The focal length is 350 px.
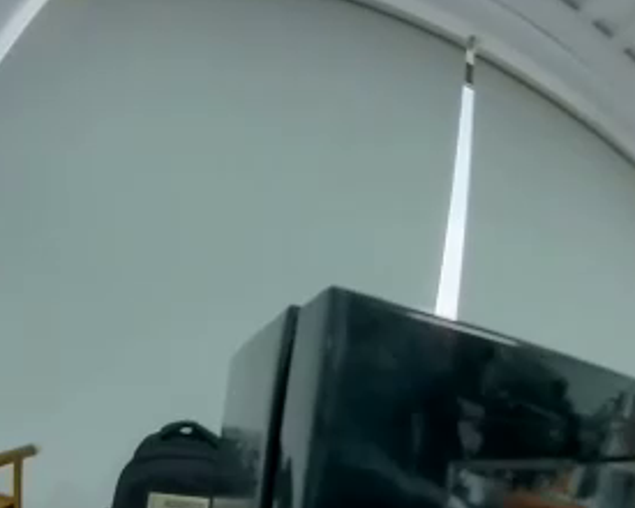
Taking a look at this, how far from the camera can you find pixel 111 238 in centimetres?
95.3

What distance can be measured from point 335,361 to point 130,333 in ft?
3.152

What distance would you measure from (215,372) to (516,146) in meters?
1.432

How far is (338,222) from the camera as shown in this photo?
3.629ft

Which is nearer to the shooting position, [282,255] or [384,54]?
[282,255]

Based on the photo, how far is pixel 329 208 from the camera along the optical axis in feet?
3.653

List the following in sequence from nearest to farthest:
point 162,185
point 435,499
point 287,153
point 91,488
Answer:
1. point 435,499
2. point 91,488
3. point 162,185
4. point 287,153

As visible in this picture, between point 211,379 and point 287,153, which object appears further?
point 287,153

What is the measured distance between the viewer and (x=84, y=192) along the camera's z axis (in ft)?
3.203

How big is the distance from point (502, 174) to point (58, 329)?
156.9cm

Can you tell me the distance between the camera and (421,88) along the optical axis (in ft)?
4.442

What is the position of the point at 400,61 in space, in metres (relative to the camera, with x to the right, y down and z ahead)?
(0.302, -0.780, 1.376)

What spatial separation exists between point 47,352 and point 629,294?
2.307 metres

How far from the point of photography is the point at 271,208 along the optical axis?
1.075m

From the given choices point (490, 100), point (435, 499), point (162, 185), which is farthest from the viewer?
point (490, 100)

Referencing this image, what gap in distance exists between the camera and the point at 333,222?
110.2 centimetres

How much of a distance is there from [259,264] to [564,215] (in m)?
1.273

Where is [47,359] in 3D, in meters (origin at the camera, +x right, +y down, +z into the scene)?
(-0.741, 0.229, 0.817)

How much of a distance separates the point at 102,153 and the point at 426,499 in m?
1.221

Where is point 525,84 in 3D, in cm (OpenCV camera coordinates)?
(93.1, -86.7, 151.9)

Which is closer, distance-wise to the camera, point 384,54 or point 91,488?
point 91,488

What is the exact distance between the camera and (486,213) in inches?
48.46

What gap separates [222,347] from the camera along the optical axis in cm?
92.4
